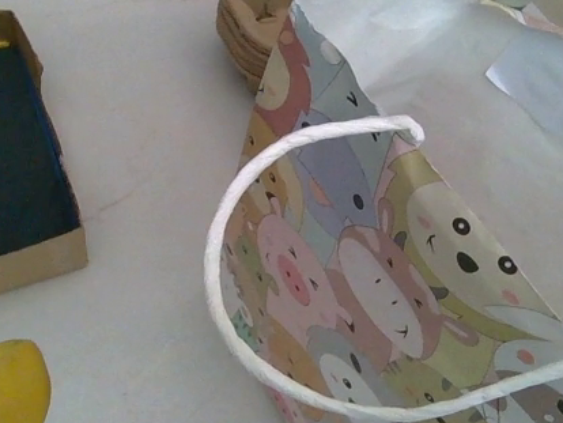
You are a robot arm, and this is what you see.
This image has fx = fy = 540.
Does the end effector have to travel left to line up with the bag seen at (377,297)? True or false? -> false
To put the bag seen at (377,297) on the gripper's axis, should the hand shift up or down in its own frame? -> down
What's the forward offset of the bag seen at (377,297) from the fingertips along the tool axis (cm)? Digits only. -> 9.2
